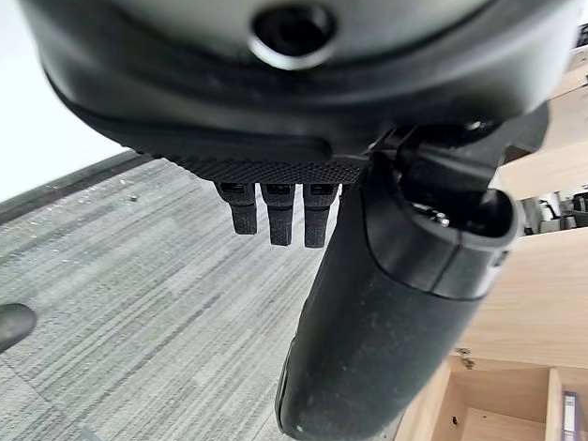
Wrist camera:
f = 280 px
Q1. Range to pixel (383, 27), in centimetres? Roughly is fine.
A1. around 4 centimetres

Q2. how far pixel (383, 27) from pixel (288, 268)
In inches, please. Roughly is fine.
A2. around 31 inches

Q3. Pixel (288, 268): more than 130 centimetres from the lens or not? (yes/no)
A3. no

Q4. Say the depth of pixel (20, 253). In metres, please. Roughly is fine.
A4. around 0.48 metres

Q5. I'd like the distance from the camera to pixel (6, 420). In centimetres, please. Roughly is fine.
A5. around 43 centimetres

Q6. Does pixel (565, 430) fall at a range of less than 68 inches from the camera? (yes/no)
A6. yes

